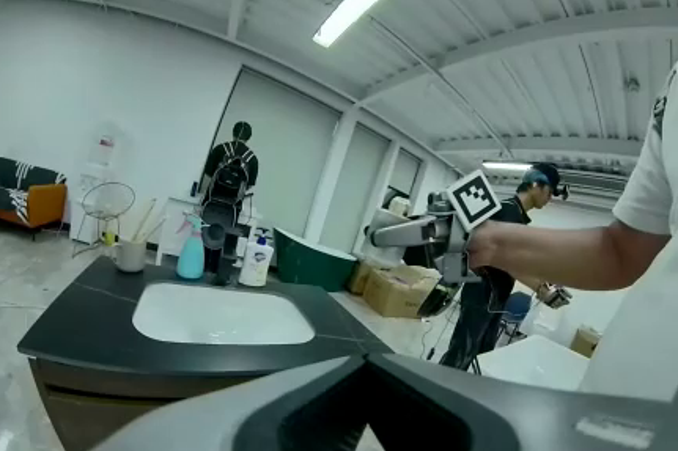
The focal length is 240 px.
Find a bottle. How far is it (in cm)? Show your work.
Location: (258, 253)
Edge pixels: (251, 284), (262, 235)
Apparent span = √((262 − 251)² + (284 − 235)²) = 50 px
True span ≈ 17.1 cm
Distance from the camera = focal length × true span / apparent span = 240 × 17.1 / 50 = 82.1 cm
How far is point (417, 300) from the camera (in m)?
3.158
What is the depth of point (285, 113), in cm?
305.2
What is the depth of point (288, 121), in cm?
310.3
